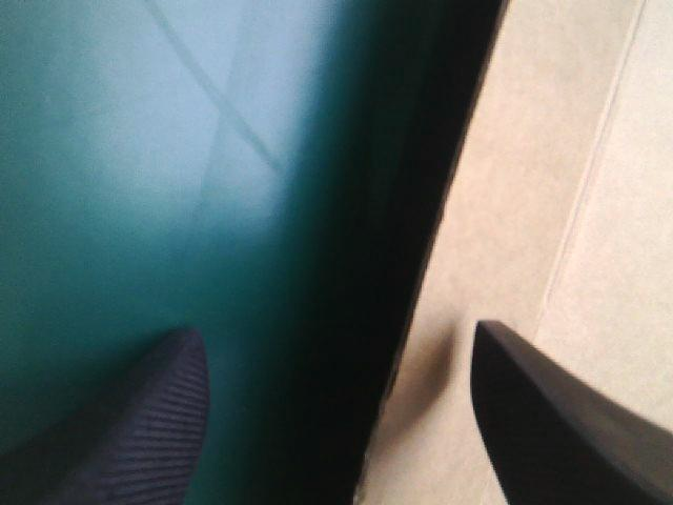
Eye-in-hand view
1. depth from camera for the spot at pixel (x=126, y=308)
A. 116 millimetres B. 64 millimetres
A
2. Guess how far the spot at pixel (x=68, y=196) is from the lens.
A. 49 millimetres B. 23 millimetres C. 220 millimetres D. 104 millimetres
D
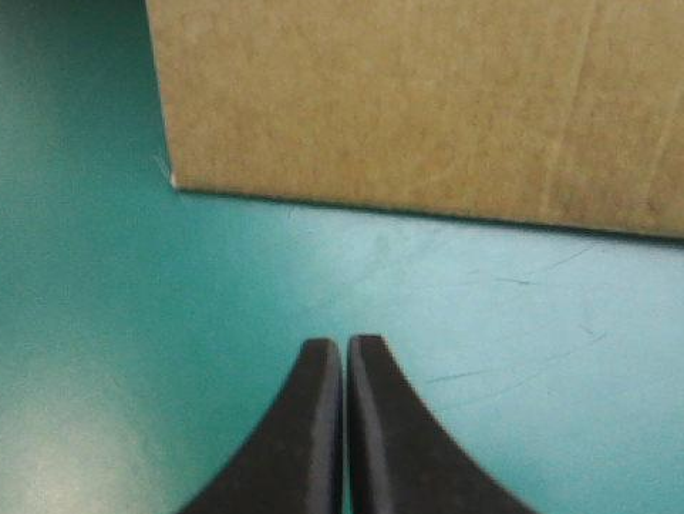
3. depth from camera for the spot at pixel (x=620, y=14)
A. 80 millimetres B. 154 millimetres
B
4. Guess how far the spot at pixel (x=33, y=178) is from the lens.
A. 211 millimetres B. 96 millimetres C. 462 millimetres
A
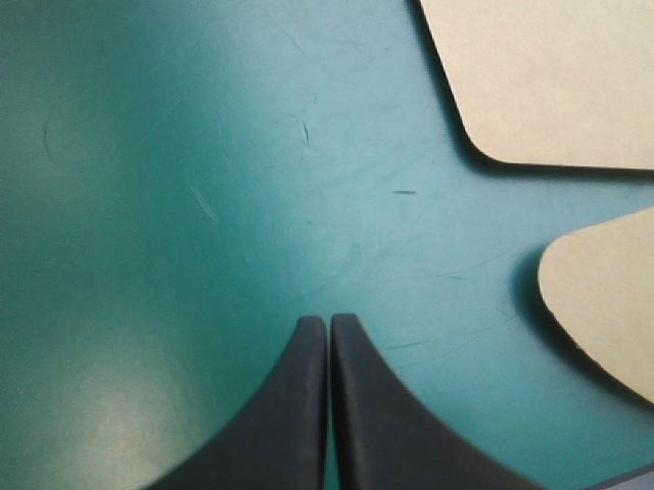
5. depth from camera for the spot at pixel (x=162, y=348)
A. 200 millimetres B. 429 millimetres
A
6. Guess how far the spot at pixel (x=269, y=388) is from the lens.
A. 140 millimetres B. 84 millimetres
B
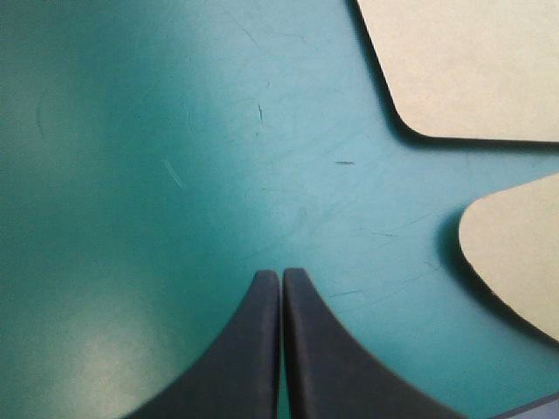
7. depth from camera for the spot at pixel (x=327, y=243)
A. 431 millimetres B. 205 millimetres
B
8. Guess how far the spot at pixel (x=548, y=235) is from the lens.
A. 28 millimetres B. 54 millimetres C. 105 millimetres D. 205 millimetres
D
